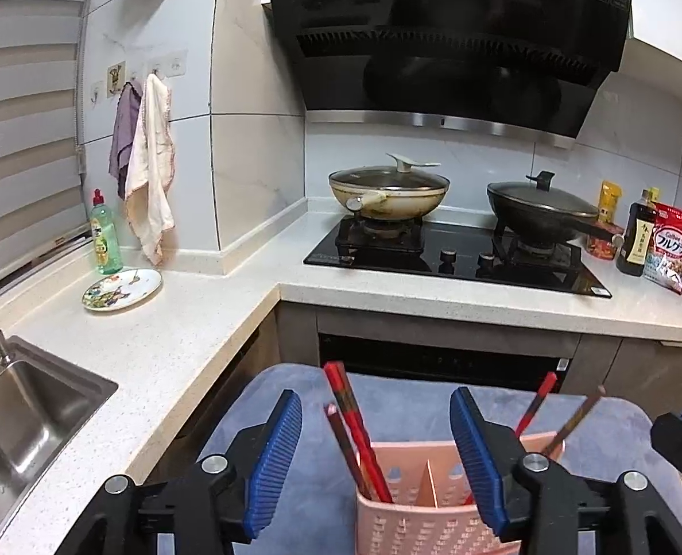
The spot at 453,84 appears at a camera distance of 88.0 centimeters.
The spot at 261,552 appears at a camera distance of 27.9 centimeters.
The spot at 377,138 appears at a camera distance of 112.7 centimeters.
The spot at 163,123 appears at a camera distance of 64.6 centimeters.
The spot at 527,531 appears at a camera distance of 5.2 centimeters.
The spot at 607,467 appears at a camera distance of 33.5 centimeters.
